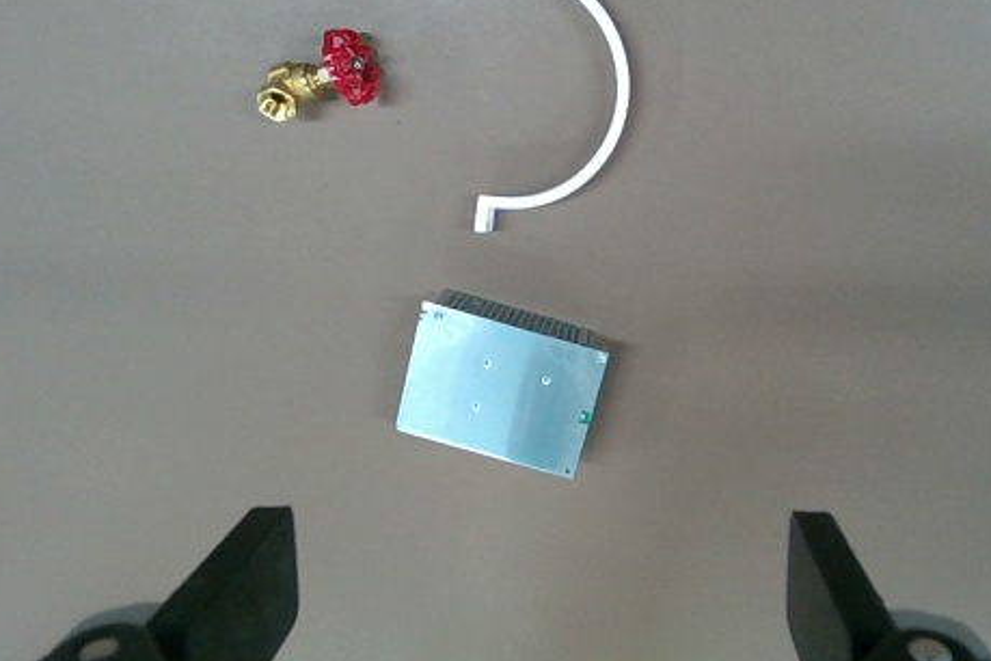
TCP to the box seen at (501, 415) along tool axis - 40 cm
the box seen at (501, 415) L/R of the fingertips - Left
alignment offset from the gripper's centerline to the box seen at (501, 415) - Left: 5 cm; down: 9 cm
